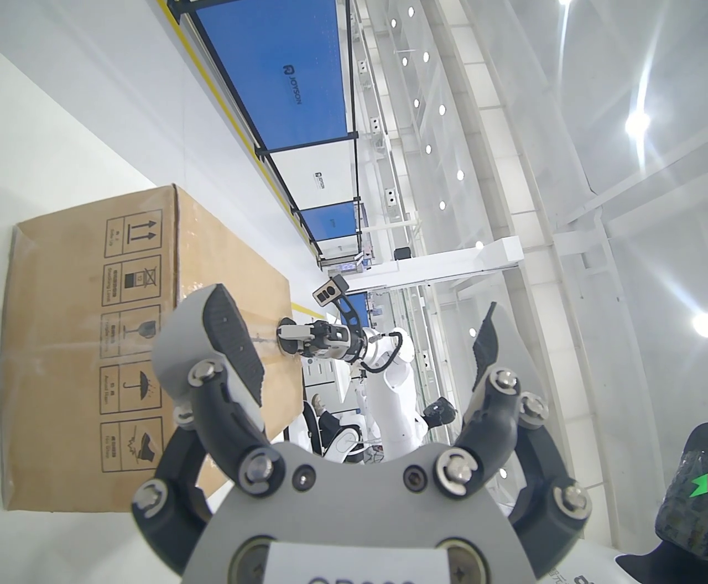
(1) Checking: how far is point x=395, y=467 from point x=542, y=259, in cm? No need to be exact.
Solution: ~701cm
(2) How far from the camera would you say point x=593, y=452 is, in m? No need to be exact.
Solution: ~4.72m
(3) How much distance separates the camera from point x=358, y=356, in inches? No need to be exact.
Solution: ~19in
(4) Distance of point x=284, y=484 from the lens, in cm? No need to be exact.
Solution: ~6cm
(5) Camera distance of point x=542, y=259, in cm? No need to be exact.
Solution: ~576cm
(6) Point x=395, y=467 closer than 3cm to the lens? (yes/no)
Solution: No
